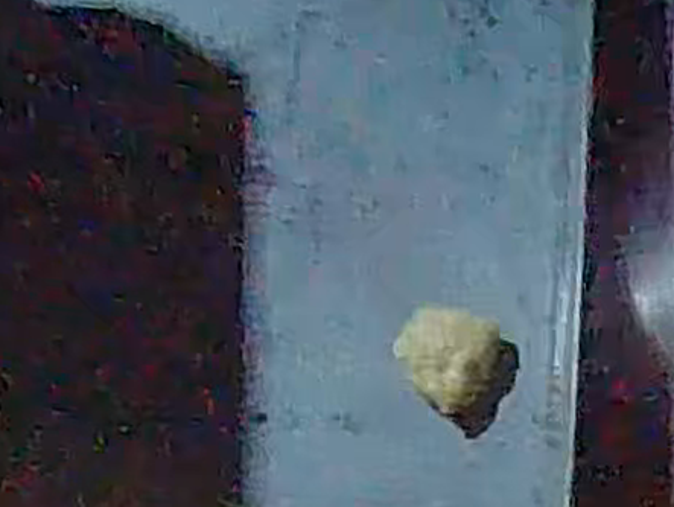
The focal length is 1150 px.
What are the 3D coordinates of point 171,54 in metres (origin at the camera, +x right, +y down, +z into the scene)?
(-0.087, -0.105, 0.636)

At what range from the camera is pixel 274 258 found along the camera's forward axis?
585 millimetres

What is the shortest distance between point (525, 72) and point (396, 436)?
0.203 metres

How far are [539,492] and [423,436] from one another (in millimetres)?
62

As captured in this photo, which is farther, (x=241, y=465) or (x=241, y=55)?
(x=241, y=55)

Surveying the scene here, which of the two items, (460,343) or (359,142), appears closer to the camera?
(460,343)

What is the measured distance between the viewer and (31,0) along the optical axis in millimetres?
649

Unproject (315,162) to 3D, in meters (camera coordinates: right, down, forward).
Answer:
(-0.010, -0.047, 0.607)

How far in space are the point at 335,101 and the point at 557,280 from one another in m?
0.155

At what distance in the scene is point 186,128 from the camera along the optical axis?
612 millimetres

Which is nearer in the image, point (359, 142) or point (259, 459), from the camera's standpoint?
point (259, 459)

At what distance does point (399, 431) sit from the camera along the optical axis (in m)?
0.552

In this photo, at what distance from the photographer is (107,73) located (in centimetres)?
62.4

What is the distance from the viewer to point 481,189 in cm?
59.1

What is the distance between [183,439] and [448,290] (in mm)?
147

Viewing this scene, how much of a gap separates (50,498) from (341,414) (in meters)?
0.138

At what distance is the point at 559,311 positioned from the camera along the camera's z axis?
0.556 metres

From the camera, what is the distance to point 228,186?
598 millimetres

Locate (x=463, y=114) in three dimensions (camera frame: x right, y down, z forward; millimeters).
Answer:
(66, -72, 608)

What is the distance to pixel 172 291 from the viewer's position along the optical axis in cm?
57.1

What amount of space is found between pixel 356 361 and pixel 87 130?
17.9 centimetres
